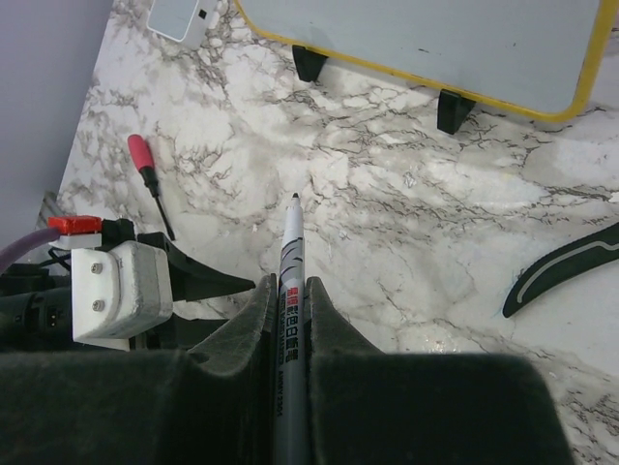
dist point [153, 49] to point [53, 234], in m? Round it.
~0.43 metres

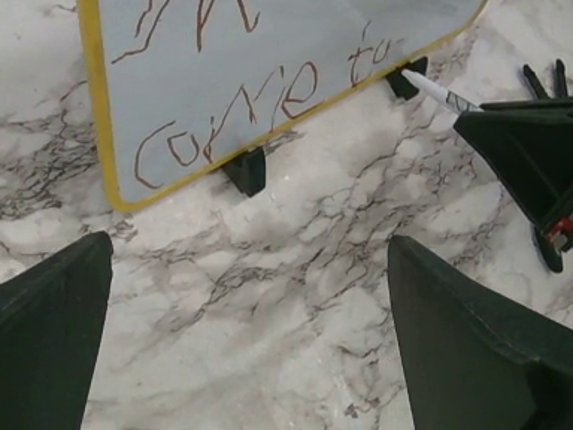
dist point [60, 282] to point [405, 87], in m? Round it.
~0.32 metres

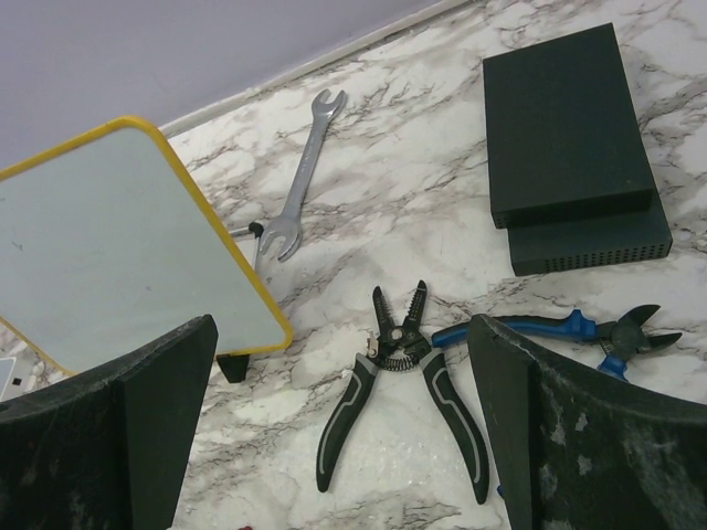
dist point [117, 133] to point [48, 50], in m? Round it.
~0.44 metres

